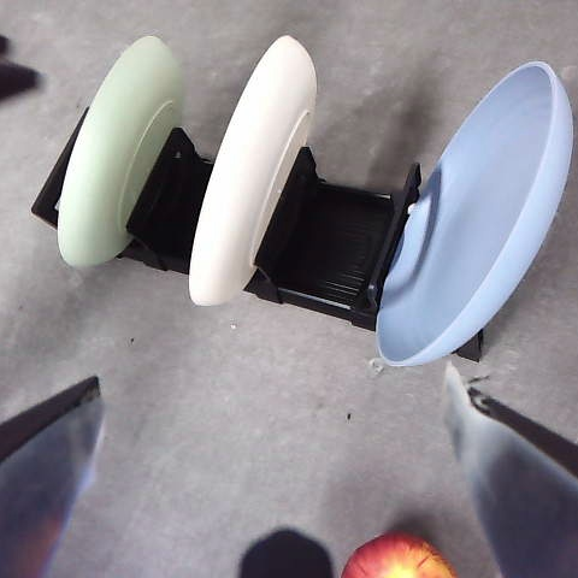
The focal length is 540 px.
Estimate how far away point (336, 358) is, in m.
0.436
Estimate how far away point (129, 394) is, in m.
0.483
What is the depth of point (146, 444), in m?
0.459
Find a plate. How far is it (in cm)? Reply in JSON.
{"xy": [483, 211], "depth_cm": 36.3}
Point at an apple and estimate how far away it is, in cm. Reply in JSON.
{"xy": [397, 554], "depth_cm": 31.9}
